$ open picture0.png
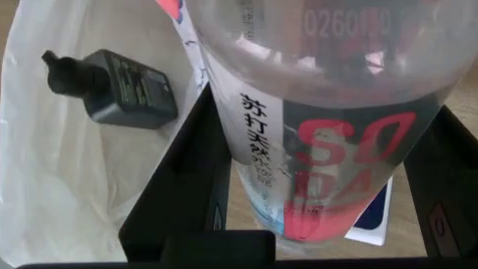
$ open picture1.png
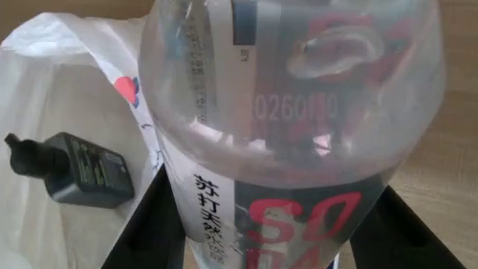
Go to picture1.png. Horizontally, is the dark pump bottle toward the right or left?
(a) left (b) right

(a) left

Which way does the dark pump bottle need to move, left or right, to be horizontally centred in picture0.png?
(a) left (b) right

(b) right

